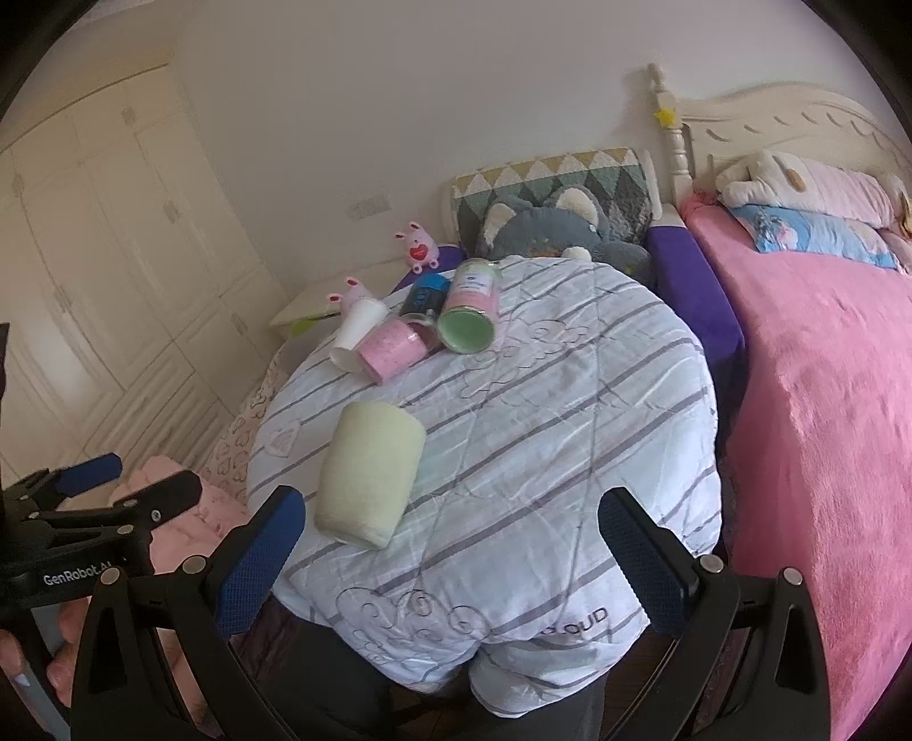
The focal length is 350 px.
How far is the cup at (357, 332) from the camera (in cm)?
49.5
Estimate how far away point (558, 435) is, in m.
0.278
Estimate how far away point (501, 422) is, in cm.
31.4
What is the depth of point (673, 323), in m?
0.330
